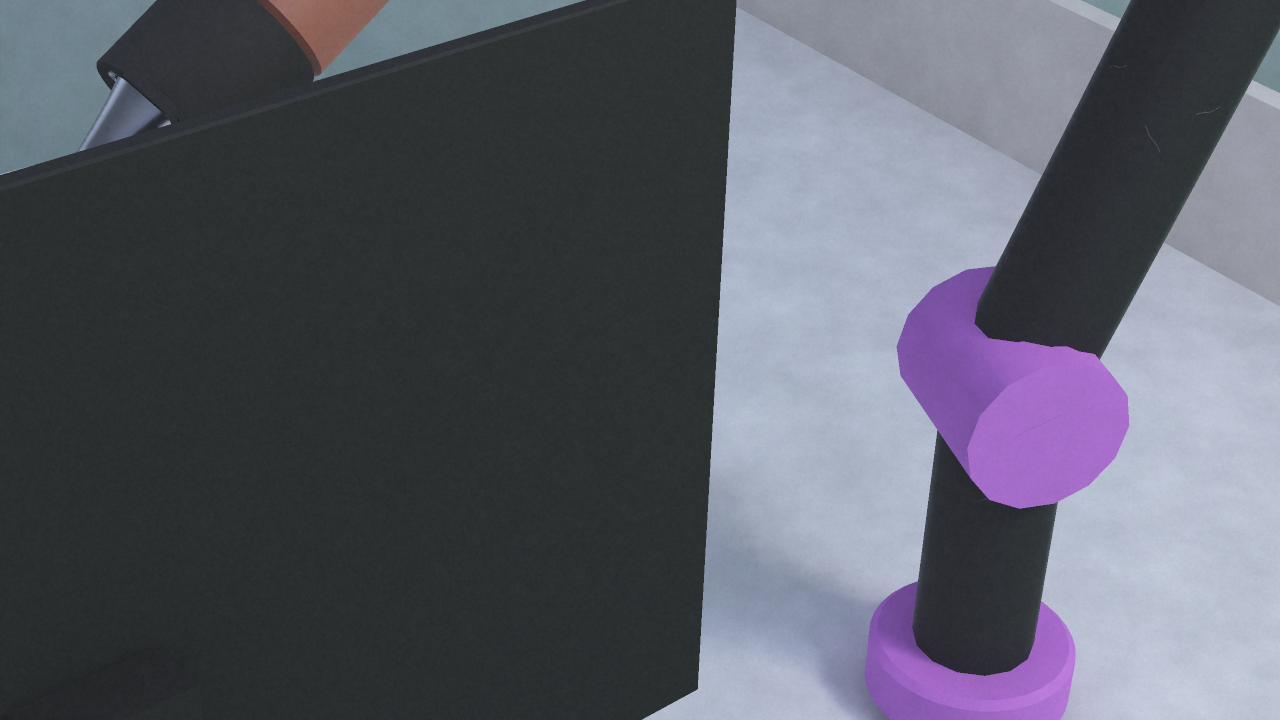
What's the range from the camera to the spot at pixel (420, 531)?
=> ~75.8 cm
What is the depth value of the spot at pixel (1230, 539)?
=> ~122.1 cm
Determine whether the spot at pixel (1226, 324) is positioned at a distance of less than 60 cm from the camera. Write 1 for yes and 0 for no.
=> 0
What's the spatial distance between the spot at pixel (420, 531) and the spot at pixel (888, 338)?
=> ~68.5 cm
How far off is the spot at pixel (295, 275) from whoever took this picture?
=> ~66.7 cm
